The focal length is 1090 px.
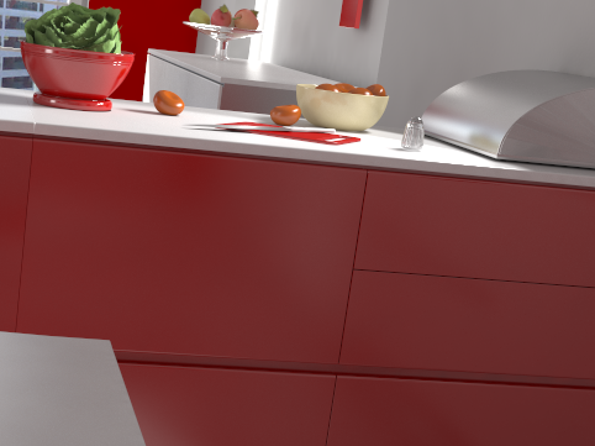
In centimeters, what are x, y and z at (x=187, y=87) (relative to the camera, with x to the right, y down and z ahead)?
(-45, -55, 443)

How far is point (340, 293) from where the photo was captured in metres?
2.03

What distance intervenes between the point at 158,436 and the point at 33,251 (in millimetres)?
421

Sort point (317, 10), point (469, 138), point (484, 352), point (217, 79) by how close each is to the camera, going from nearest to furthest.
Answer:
point (484, 352) < point (469, 138) < point (217, 79) < point (317, 10)

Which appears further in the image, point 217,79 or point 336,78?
point 336,78

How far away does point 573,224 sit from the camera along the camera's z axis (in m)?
2.13

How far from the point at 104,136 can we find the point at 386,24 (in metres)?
1.98

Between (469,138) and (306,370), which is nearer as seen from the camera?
(306,370)

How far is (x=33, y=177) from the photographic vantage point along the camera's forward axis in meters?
1.84

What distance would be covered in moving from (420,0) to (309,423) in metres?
1.74

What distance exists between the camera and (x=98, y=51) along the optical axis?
81.7 inches

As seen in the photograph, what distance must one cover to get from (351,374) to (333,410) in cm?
7

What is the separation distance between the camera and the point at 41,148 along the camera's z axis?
1829 millimetres

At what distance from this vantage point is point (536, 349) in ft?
7.11

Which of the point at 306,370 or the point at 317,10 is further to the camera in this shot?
the point at 317,10

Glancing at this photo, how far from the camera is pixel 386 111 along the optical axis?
3.60 meters

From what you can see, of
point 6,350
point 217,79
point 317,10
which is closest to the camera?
point 6,350

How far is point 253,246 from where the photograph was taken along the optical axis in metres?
1.97

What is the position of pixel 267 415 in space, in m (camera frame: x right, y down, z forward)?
(-0.06, 0.36, 2.05)

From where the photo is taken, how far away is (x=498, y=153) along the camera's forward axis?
2.16 m

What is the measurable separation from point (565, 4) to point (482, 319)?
0.86 metres

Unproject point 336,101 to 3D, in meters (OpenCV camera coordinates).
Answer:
(0.08, -0.25, 2.33)

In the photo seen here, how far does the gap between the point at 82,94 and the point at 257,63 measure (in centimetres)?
328
